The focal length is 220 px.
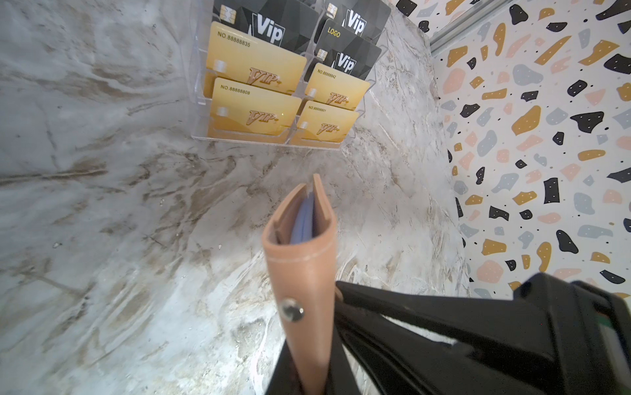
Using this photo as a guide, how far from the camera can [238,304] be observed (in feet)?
0.68

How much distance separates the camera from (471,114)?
1.970 ft

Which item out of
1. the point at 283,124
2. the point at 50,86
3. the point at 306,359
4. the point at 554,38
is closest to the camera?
the point at 306,359

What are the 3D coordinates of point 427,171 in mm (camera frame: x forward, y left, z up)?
(497, -260, 71)

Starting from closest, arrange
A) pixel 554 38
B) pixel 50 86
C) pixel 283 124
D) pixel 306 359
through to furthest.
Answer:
pixel 306 359, pixel 50 86, pixel 283 124, pixel 554 38

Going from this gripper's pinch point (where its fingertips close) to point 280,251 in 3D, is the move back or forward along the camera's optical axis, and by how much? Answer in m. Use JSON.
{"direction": "back", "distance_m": 0.042}

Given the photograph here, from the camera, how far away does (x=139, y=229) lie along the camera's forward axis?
172 mm

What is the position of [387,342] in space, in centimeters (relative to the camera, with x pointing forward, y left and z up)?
(8.5, -2.9, -4.9)

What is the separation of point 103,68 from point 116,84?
1.2cm

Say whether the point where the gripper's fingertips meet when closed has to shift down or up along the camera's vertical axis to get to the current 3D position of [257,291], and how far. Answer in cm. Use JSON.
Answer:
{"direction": "down", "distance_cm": 3.0}

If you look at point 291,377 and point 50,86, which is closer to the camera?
point 291,377

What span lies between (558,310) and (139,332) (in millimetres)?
241

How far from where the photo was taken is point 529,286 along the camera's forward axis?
3.83 inches

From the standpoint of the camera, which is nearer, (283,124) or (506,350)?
(506,350)

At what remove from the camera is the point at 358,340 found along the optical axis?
0.09m

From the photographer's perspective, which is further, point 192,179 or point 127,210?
point 192,179

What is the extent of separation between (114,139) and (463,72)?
778mm

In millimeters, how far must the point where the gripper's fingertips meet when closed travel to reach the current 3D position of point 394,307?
37

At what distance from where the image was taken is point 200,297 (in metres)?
0.19

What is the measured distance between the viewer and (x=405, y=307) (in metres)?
0.09

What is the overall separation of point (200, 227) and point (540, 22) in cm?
79.0

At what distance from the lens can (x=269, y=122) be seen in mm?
231

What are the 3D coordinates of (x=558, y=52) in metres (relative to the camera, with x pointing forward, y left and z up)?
(0.479, -0.533, 0.308)

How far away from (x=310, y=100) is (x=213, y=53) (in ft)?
0.34

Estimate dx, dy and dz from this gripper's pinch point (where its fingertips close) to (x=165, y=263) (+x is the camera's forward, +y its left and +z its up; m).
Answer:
(0.084, 0.118, 0.007)

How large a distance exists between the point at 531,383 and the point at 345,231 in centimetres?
23.7

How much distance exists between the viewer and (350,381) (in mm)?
64
